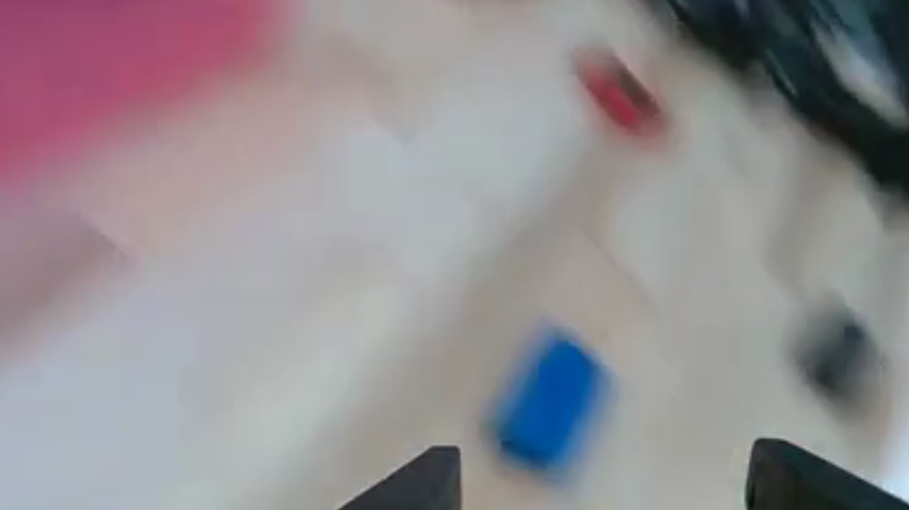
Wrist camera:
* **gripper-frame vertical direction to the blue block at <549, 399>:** down
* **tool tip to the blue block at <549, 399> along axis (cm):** 20.9
